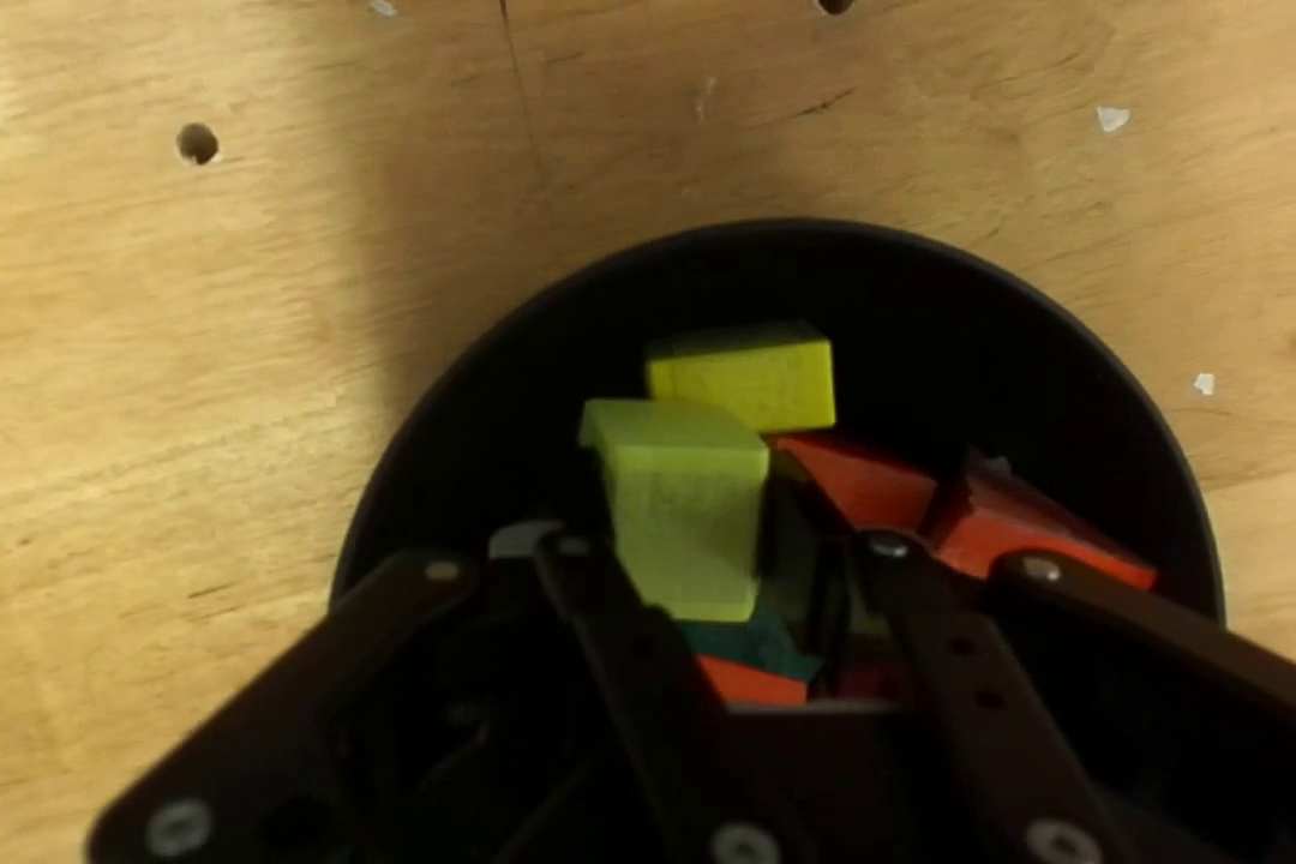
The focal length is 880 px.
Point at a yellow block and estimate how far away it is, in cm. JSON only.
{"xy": [754, 373], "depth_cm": 17.9}
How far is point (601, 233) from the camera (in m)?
0.22
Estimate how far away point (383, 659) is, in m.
0.10
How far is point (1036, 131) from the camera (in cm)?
22.0
